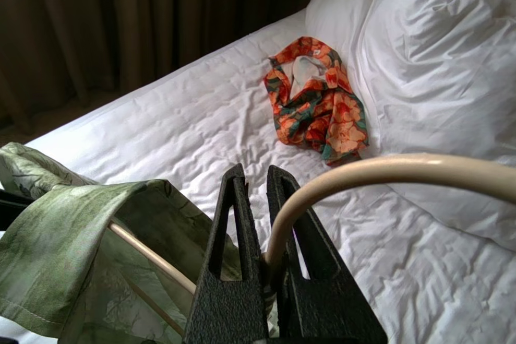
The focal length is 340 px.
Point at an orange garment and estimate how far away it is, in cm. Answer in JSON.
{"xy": [318, 104], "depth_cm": 88.1}
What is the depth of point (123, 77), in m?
1.766
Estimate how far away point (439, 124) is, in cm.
76.6
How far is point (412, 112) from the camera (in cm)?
80.2
